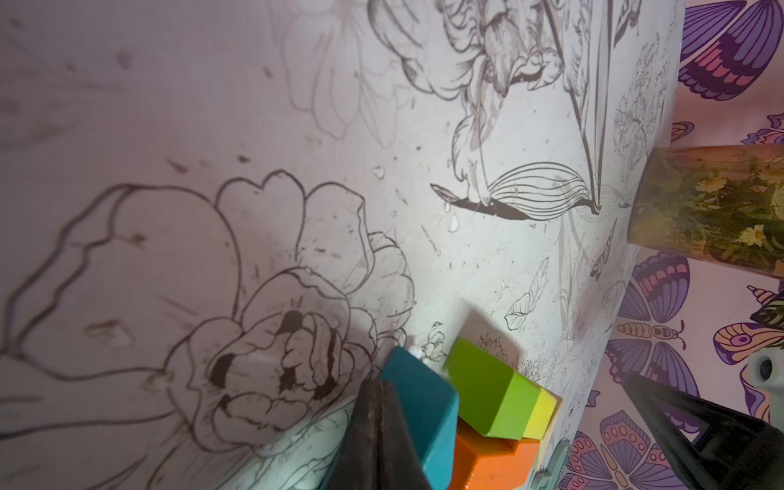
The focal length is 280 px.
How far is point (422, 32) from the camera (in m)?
0.085
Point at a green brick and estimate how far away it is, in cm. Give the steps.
Pixel: (507, 407)
Endpoints: (473, 428), (512, 368)
Apparent size = √((512 − 473)² + (428 − 368)²) = 72 px
Real size ≈ 3.0 cm
Depth = focal length × real size / apparent size = 280 × 3.0 / 72 = 11.7 cm
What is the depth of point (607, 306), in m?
0.472
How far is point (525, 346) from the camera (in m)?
0.221
